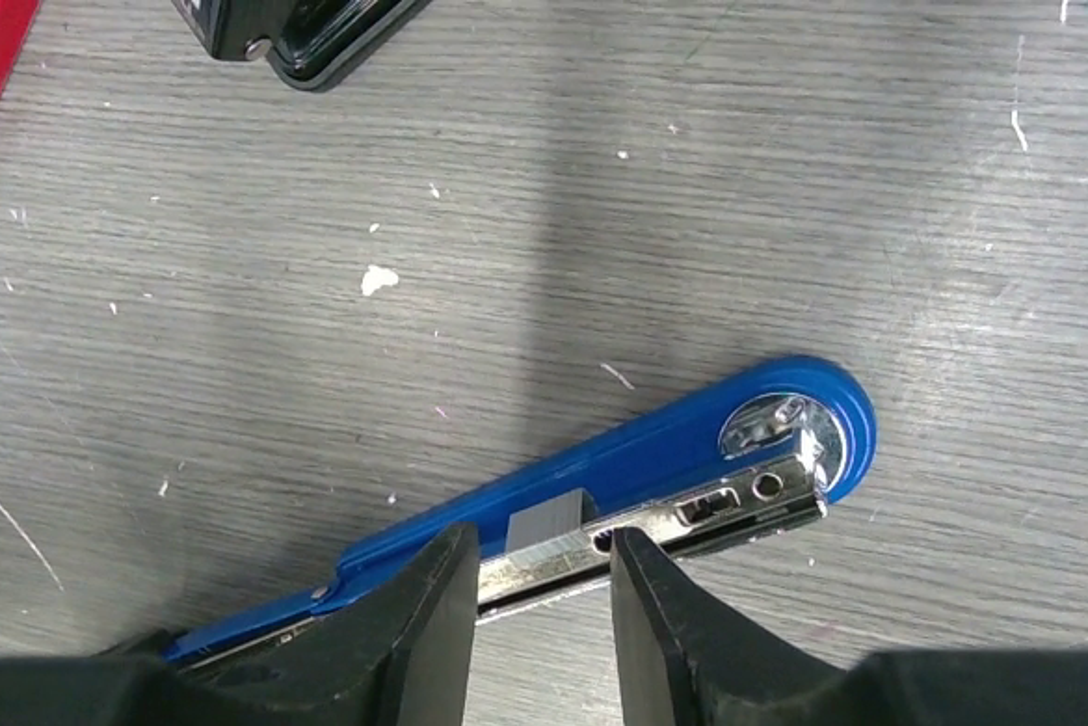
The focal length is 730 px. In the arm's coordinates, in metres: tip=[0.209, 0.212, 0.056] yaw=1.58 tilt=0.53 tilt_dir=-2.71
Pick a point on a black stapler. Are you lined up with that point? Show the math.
Black stapler: at (313, 41)
Spot straight below the gripper: (570, 489)
Error right in the image ≈ -0.057 m
Error up in the image ≈ 0.096 m
Image right, in the arm's axes = (cos(yaw), sin(yaw)) = (cos(1.58), sin(1.58)) = (-0.009, 1.000)
Image up, in the arm's axes = (-sin(yaw), cos(yaw)) = (-1.000, -0.009)
Move = error right * image right + error up * image up = -0.057 * (-0.009, 1.000) + 0.096 * (-1.000, -0.009) = (-0.095, -0.058) m
Goal = tip + move = (0.209, 0.212) + (-0.095, -0.058) = (0.114, 0.154) m
Distance to move = sqrt((-0.095)^2 + (-0.058)^2) = 0.111 m
Lined up (within 0.02 m)? 0.111 >= 0.02, so no
